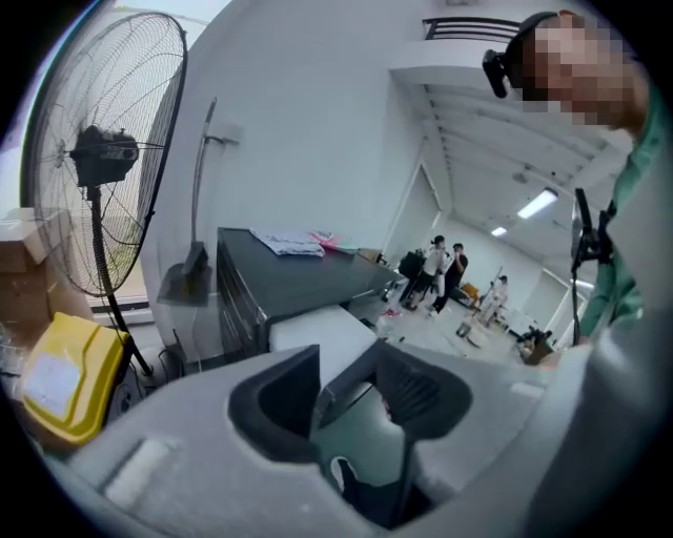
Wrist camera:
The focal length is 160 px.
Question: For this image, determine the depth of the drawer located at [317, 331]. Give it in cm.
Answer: Approx. 26.3cm

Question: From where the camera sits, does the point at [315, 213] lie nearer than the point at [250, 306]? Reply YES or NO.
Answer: NO

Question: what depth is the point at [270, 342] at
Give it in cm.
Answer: Approx. 23.9cm

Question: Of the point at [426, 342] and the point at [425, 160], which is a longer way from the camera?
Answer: The point at [426, 342]

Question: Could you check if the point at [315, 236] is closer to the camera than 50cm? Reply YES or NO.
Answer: NO

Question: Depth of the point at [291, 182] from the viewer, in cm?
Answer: Approx. 85.0cm

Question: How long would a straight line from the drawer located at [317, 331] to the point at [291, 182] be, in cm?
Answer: Approx. 88.1cm

